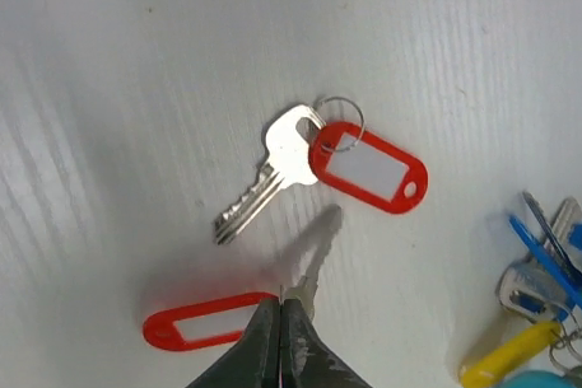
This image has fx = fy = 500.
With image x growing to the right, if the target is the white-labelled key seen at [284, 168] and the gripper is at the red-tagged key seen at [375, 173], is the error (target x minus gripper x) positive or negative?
negative
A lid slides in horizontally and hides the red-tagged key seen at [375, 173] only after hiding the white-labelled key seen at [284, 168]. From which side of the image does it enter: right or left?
left
